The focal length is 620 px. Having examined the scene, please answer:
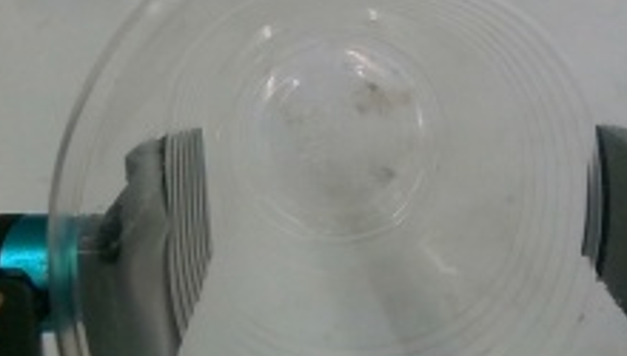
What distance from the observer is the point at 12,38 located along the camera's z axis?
0.899 feet

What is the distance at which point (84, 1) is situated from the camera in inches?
10.90

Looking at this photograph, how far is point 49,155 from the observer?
0.816 ft

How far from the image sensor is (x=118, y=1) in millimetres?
274
